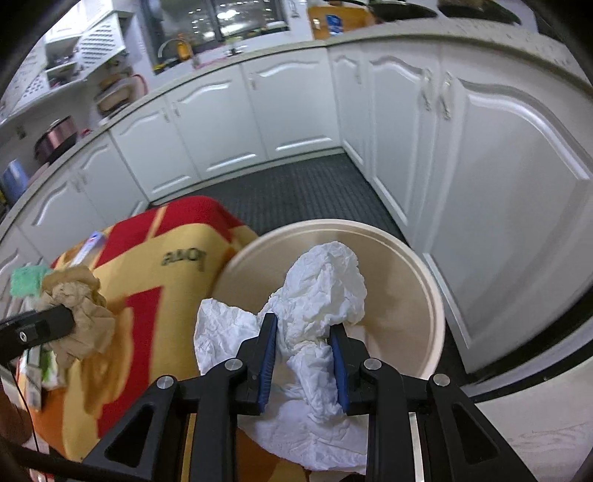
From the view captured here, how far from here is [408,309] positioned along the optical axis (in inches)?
10.41

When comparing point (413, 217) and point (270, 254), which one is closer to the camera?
point (270, 254)

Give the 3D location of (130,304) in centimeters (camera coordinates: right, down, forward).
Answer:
(-17.7, 4.3, 19.1)

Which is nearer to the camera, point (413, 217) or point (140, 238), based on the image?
point (140, 238)

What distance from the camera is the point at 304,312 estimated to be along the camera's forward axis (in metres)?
0.104

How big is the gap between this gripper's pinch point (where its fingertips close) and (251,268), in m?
0.192

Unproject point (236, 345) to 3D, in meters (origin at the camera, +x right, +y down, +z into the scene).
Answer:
(-0.031, 0.041, 0.106)

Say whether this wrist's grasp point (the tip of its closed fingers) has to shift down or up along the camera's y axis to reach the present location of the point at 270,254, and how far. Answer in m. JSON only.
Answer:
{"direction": "up", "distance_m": 0.049}

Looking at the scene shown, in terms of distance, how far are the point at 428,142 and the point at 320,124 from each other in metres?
0.913

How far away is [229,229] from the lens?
0.317m

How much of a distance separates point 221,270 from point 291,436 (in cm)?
22.7

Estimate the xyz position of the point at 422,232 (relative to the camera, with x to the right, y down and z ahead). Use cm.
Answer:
(38.0, -9.4, 62.6)

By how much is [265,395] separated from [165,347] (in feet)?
0.443

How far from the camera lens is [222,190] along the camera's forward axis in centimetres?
130.4

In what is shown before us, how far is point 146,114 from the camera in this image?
2.934ft

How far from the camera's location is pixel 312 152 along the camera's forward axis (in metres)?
1.308

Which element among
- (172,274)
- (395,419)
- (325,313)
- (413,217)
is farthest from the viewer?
(413,217)

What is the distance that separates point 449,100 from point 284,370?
1.728 ft

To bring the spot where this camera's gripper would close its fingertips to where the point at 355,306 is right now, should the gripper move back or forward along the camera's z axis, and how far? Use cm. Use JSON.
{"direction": "back", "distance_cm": 2.1}

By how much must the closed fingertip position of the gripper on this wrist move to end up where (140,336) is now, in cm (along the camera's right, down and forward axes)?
(-14.7, 3.1, 3.7)

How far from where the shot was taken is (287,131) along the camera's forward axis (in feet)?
3.865

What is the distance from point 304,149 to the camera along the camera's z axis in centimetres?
128.4

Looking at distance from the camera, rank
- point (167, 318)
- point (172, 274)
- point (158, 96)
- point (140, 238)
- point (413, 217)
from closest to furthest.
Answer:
point (167, 318), point (172, 274), point (140, 238), point (413, 217), point (158, 96)

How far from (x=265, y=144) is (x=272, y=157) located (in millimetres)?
98

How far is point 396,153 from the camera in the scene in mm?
644

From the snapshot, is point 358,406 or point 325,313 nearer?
point 358,406

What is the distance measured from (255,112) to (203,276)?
1200mm
